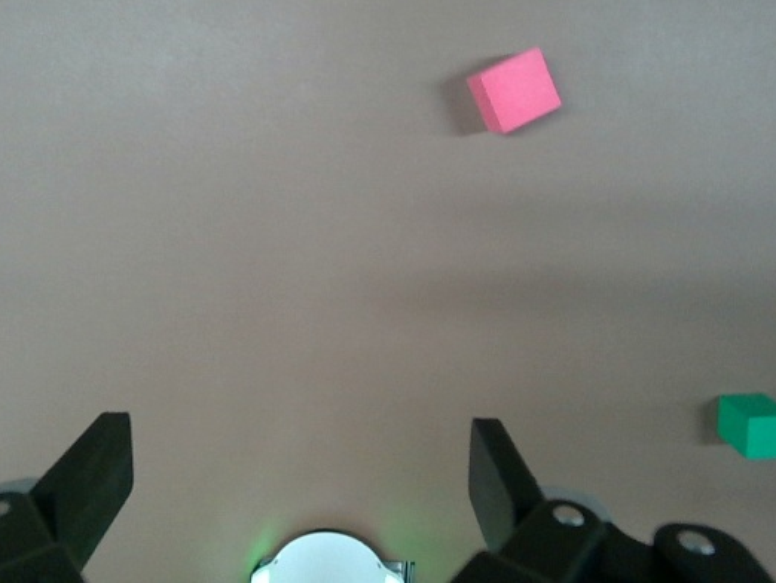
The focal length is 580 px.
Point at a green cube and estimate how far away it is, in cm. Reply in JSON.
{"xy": [757, 426], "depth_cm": 60.6}
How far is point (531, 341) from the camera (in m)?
0.647
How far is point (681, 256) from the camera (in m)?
0.623
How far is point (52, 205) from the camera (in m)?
0.629
